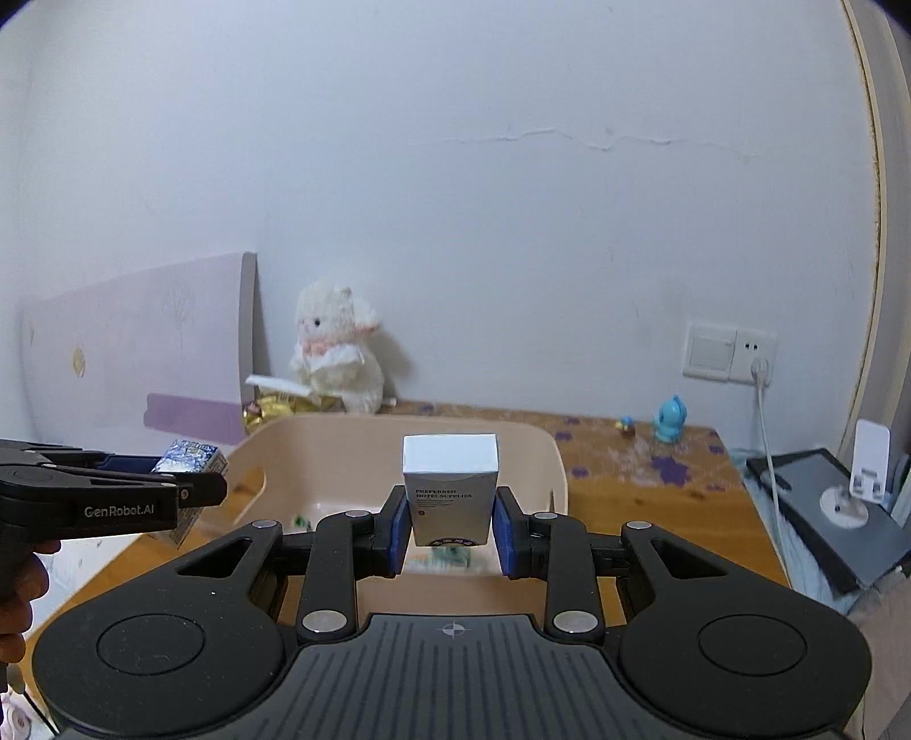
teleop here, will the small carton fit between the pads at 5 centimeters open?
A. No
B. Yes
B.
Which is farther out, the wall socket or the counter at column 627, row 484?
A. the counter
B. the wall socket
B.
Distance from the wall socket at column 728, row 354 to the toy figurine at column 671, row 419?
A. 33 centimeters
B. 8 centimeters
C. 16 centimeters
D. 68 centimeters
C.
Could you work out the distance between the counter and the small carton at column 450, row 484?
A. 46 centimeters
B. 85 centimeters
A.
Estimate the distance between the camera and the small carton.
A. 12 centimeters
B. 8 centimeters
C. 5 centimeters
A.
